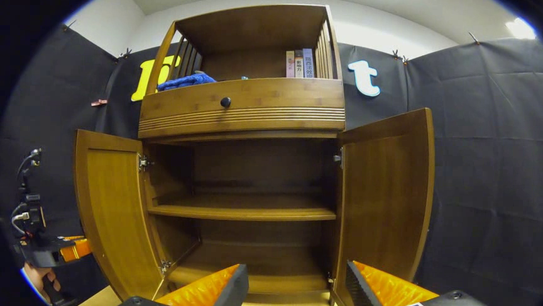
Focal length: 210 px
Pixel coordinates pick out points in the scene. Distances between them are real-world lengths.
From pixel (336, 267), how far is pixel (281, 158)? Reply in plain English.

My estimate is 54.0 centimeters.

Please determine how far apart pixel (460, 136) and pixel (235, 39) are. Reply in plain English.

122.5 centimeters or so.

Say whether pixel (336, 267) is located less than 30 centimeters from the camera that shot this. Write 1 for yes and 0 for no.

0

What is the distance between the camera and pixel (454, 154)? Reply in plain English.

72.3 centimeters from the camera.

